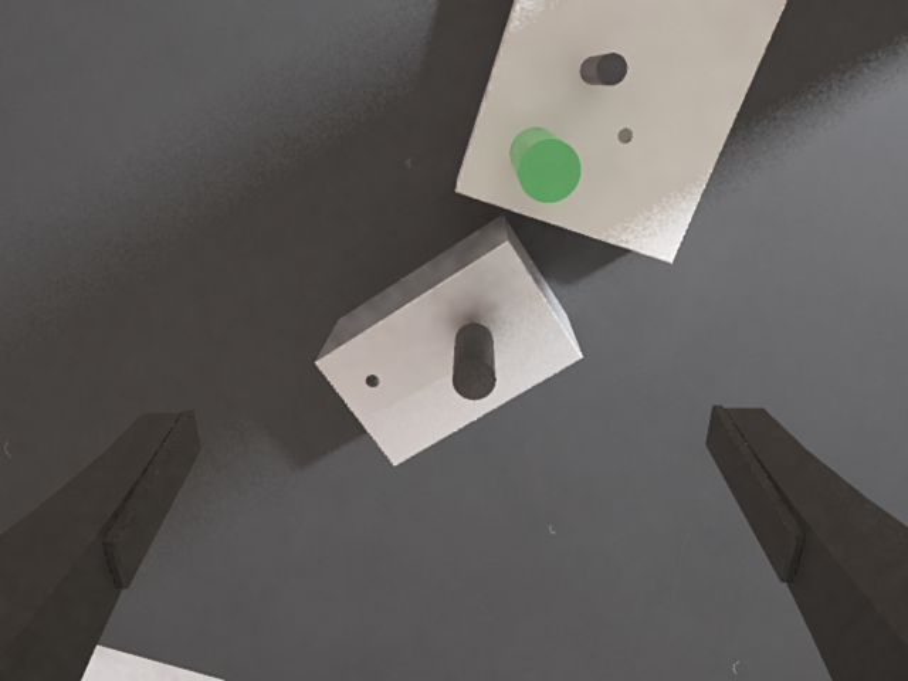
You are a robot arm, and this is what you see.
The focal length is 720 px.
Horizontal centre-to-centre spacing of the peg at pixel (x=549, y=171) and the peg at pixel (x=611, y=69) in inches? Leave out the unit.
1.1

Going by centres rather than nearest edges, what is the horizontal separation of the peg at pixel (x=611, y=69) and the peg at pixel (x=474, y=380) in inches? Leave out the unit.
3.4

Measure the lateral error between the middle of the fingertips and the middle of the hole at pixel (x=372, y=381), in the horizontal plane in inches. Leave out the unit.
1.8

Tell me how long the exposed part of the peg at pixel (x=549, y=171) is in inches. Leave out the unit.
1.7

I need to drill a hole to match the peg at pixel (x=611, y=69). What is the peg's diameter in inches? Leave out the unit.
0.3

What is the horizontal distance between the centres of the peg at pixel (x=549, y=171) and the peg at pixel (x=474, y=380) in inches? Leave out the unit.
2.3

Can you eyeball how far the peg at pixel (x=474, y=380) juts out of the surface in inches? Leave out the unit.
1.2

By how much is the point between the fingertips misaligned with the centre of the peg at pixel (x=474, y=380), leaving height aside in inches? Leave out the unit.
0.9

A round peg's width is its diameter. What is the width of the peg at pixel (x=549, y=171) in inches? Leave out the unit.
0.6

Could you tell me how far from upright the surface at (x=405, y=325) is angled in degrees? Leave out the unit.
90

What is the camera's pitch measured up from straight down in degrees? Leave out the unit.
20

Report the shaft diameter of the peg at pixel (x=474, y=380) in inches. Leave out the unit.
0.5

